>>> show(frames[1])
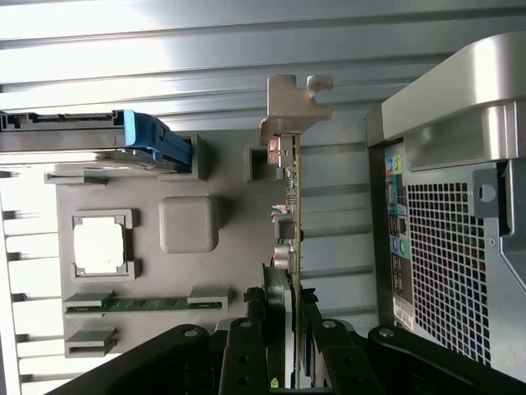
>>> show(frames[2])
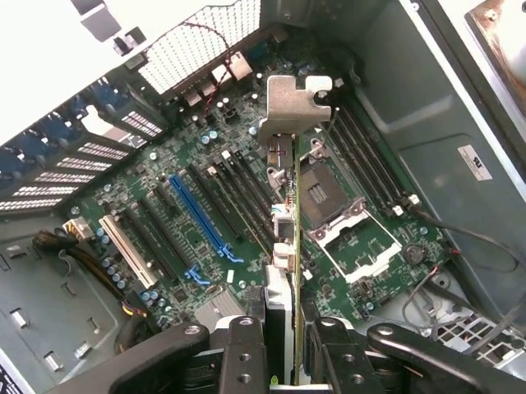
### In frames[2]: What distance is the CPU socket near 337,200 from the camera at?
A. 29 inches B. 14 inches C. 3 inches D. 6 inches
B

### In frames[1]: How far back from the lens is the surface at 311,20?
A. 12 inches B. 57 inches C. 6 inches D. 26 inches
A

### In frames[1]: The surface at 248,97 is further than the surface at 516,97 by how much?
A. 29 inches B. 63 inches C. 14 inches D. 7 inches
D

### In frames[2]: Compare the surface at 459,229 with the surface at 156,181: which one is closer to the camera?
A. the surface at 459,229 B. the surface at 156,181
A

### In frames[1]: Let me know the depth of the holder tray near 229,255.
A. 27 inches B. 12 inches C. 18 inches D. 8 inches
B

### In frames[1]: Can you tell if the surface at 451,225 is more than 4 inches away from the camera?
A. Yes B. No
A

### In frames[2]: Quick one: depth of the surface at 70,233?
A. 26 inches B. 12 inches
B

